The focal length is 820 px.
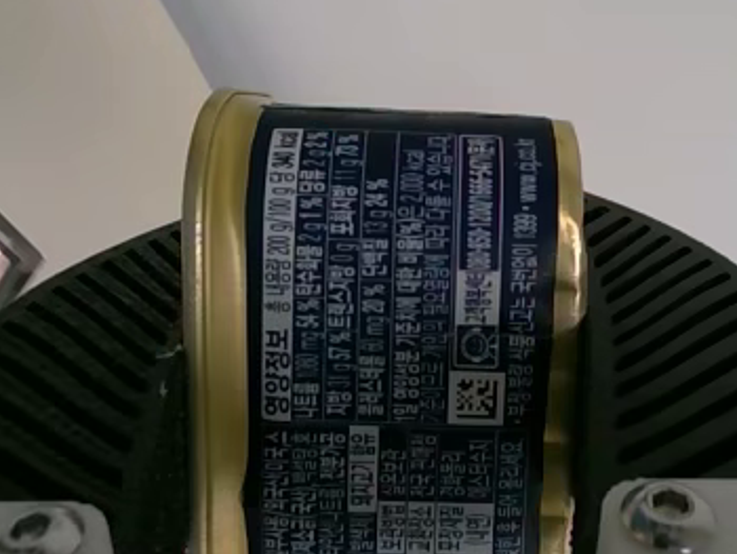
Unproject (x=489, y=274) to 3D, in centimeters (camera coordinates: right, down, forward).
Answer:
(1.5, 0.0, 10.1)

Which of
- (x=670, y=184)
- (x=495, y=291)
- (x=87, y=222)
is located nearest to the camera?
(x=495, y=291)

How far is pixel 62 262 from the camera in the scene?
1.754 ft

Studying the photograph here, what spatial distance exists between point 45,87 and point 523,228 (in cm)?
47.3

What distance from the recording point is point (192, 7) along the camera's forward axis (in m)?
0.647

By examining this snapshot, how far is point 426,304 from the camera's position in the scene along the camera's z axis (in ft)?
0.334

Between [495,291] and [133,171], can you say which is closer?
[495,291]

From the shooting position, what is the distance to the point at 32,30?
49.5 centimetres

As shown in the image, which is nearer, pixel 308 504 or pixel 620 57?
pixel 308 504

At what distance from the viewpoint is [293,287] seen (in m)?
0.102

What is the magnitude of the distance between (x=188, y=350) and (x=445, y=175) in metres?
0.038

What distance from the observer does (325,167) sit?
4.03 inches

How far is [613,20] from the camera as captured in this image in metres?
0.554

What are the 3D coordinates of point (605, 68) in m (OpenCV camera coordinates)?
(0.176, -0.155, 0.586)

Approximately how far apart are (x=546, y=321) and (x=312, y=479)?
3.5 centimetres

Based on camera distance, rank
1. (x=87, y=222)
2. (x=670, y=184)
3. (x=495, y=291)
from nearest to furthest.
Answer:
1. (x=495, y=291)
2. (x=87, y=222)
3. (x=670, y=184)

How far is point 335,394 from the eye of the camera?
104mm

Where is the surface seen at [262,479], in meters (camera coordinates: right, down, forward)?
(-0.013, 0.025, 0.106)

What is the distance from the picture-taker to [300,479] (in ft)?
0.346

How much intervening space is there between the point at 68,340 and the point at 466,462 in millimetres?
50

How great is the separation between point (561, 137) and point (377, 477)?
49 mm

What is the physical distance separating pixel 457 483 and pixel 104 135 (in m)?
0.505

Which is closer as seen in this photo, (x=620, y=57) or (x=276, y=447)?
(x=276, y=447)
